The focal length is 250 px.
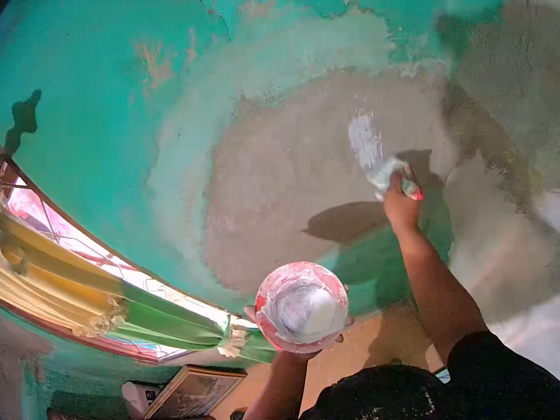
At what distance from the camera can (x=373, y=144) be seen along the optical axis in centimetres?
46.6

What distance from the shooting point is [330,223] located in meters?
0.632

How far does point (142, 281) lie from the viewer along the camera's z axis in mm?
633

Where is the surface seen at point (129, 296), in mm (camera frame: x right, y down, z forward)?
(-403, 211, 539)

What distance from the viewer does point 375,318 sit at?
155.4cm

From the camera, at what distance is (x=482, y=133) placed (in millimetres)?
348

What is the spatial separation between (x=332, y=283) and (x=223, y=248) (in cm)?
27.7

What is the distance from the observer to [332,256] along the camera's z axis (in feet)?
2.480

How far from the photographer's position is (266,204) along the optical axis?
1.647 ft

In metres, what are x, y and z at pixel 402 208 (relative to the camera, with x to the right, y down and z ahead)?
(0.202, -0.003, 0.381)

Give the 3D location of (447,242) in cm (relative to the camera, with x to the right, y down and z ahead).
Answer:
(53.4, 10.4, 67.3)

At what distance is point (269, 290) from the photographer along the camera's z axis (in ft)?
1.349

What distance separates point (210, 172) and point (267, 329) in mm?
271

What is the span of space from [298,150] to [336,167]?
10.1 centimetres

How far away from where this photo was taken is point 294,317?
1.273 feet
